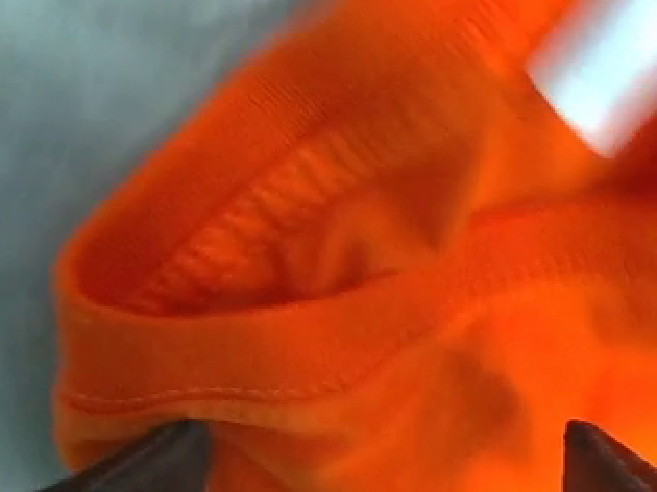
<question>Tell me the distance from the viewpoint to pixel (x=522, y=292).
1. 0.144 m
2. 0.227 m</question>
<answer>1</answer>
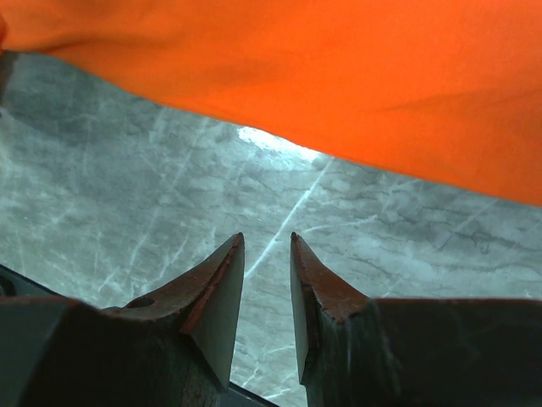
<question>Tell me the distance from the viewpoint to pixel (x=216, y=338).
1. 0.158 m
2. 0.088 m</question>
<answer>2</answer>
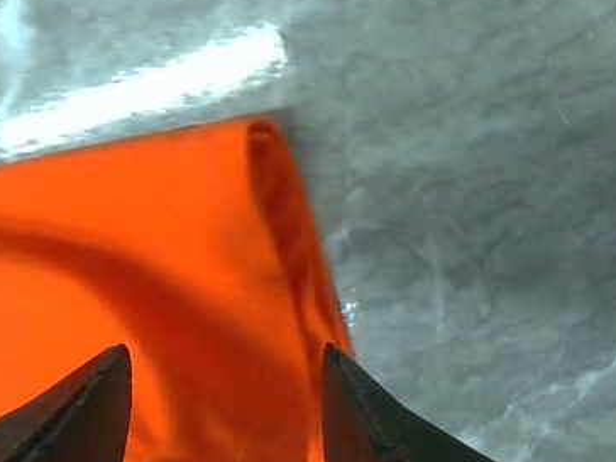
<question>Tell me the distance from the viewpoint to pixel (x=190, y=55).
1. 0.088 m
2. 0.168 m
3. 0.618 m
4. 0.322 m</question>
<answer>2</answer>
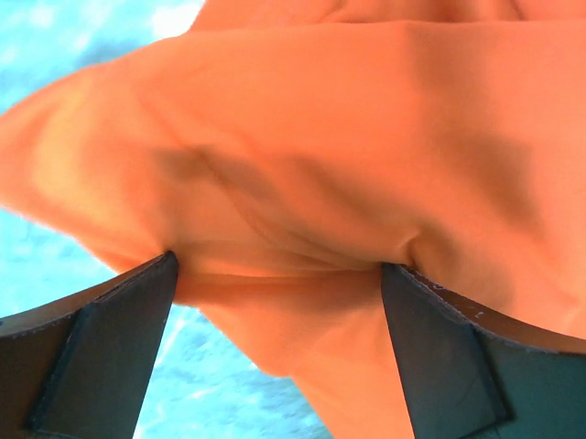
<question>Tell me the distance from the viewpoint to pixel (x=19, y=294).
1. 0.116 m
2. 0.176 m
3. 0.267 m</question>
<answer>2</answer>
